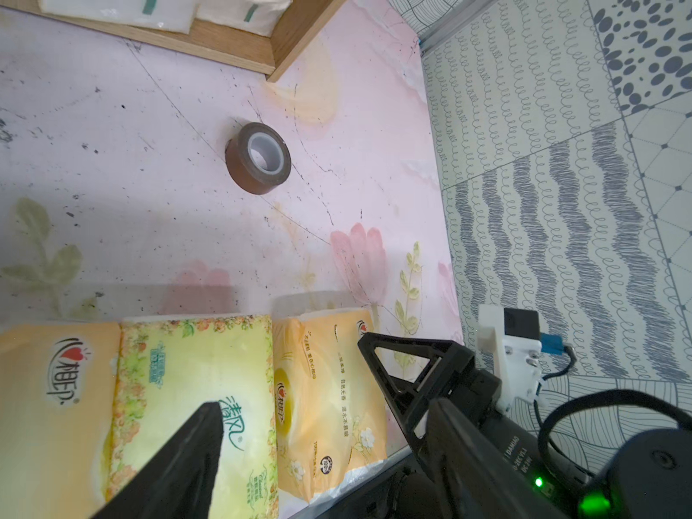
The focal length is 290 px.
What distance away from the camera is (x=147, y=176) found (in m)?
0.209

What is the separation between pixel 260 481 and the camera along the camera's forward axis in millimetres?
183

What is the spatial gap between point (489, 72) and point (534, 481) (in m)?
0.668

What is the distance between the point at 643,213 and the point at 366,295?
16.56 inches

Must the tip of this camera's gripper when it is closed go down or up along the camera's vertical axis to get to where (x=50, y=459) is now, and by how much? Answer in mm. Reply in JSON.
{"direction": "down", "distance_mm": 34}

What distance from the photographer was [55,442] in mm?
122

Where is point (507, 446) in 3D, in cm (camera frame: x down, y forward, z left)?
(11.2, 19.7, -10.3)

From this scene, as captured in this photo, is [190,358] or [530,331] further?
[530,331]

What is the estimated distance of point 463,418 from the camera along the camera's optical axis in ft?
0.283

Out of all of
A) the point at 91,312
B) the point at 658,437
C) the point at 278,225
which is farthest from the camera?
the point at 278,225

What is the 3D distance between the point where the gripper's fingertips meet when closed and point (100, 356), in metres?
0.122

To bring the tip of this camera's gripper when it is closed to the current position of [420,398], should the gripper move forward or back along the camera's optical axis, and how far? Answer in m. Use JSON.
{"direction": "forward", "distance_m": 0.102}

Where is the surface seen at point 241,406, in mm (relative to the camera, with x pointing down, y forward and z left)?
(88, 183, 67)

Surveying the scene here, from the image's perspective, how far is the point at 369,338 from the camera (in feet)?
0.851

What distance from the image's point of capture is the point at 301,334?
23.0 centimetres

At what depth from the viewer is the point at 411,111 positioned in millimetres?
554

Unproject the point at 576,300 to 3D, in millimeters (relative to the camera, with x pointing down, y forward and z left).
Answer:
(60, 493, -365)

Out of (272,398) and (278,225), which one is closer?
(272,398)

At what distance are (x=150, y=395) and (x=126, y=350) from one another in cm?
2.6

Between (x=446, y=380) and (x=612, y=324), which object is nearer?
(x=446, y=380)

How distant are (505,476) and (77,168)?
10.28 inches

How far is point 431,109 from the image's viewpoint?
699 mm

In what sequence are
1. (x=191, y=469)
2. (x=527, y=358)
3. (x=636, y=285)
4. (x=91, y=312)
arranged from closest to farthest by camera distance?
(x=191, y=469), (x=91, y=312), (x=527, y=358), (x=636, y=285)

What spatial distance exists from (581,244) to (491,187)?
0.174 m

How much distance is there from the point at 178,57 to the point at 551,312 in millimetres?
612

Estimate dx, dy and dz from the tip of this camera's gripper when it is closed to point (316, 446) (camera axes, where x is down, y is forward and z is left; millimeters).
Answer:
(85, 128, 16)

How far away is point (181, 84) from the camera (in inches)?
9.45
